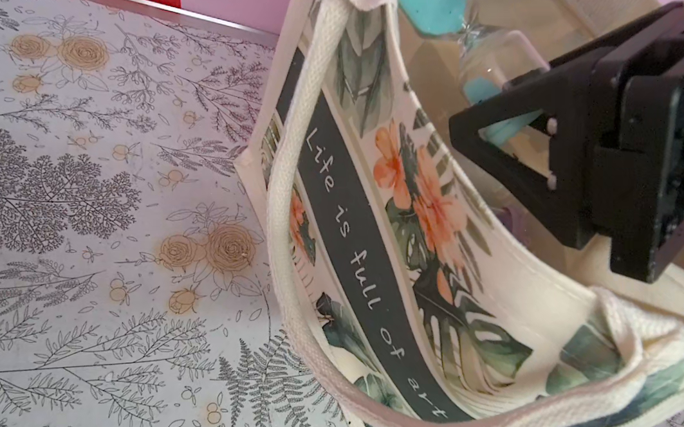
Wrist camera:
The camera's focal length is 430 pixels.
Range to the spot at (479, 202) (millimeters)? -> Approx. 140 mm.
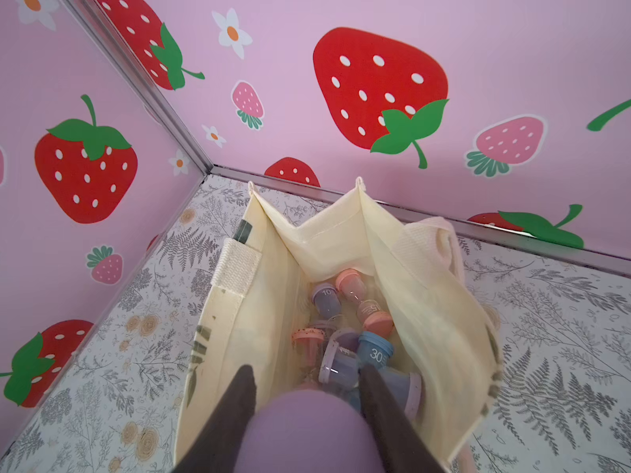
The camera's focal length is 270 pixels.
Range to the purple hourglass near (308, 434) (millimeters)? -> Approx. 71 mm.
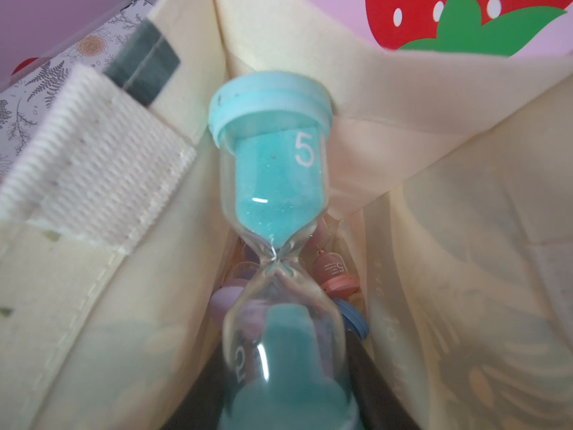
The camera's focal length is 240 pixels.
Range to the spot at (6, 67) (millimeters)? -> Approx. 380 mm.
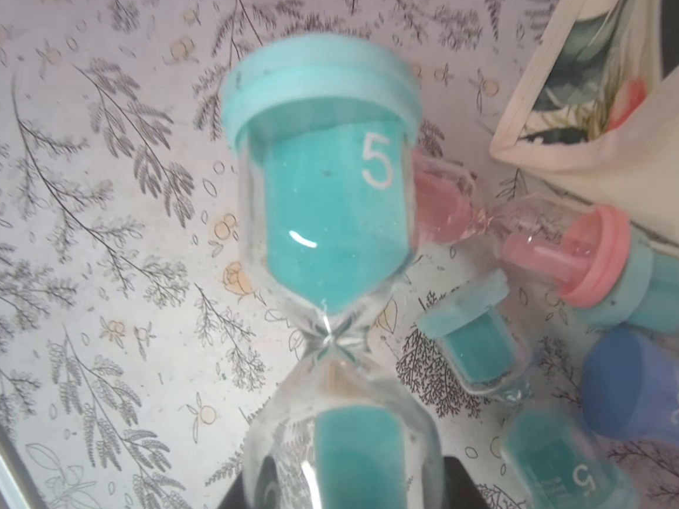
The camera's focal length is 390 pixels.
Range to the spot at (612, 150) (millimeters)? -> Approx. 162 mm.
